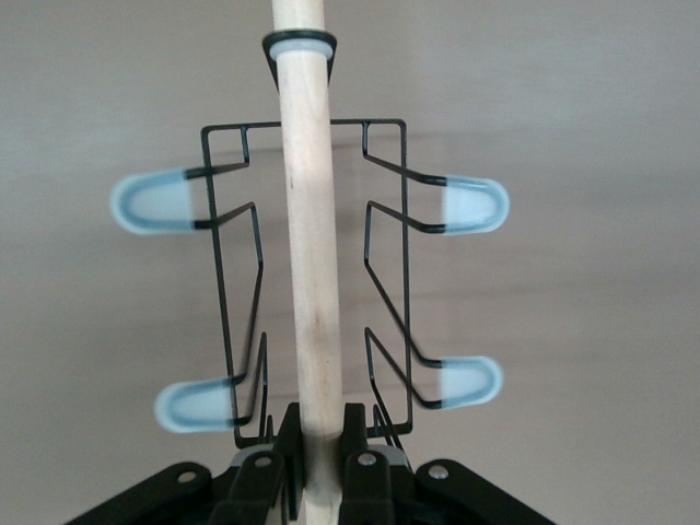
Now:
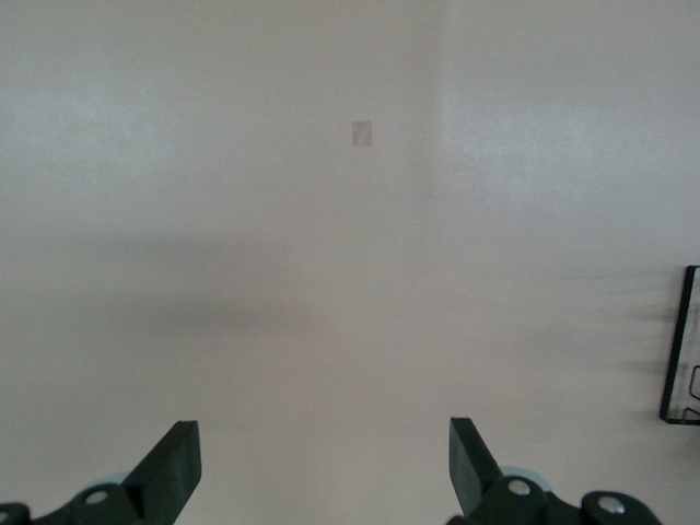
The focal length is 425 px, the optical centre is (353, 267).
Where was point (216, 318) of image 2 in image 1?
[151, 366]
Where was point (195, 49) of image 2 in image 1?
out of view
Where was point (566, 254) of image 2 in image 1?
[636, 202]
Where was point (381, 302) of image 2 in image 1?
[372, 312]
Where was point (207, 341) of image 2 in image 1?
[147, 397]
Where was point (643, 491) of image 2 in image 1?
out of view
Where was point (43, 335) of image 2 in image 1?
out of view
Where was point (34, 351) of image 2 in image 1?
out of view
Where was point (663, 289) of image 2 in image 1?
out of view
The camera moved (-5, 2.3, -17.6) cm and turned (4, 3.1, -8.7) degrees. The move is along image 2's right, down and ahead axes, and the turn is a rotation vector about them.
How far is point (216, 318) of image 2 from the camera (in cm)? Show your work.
In image 1: (151, 366)
Lens distortion: small
Without the rotation = (151, 366) rotated by (-4, -3.1, 8.7) degrees = (103, 366)
Parallax in x = 103 - 216 = -113 px
Pixels from centre = 103 - 353 = -250 px
Depth = (focal length * move right - pixels from centre * move ahead) / parallax = (425 * (-5) - (-250) * (-17.6)) / (-113) = (-2125 - 4400) / (-113) = -6525 / (-113) = 57.7 cm
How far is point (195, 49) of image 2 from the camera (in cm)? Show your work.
In image 1: out of view, so can't triangulate
Depth by eye: about 51.2 cm
